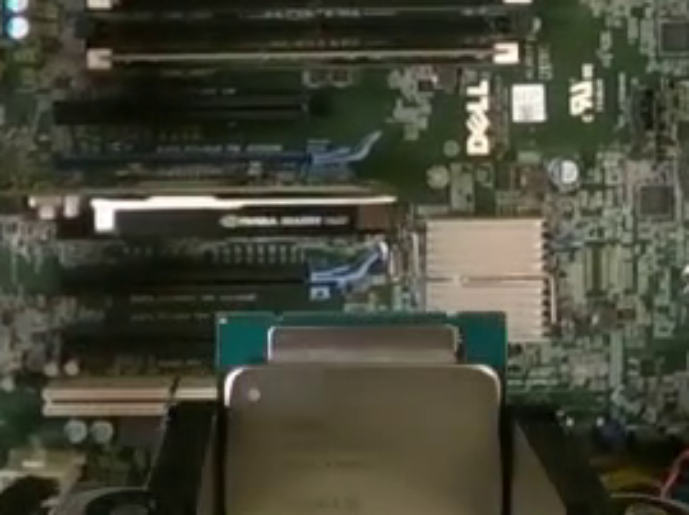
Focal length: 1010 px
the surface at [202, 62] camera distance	35.2cm
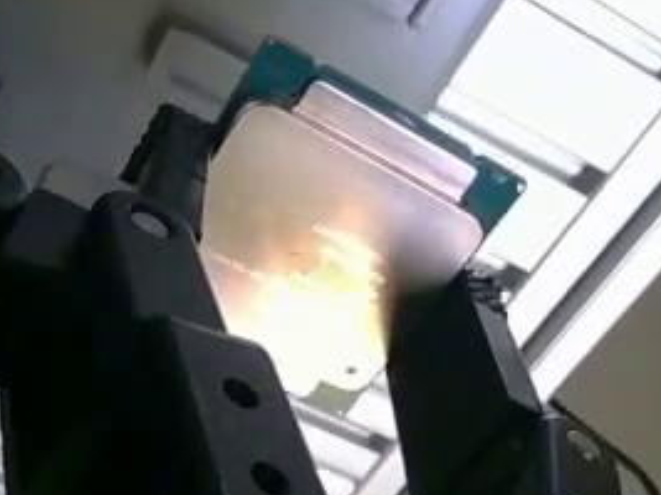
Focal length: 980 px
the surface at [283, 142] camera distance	13.5cm
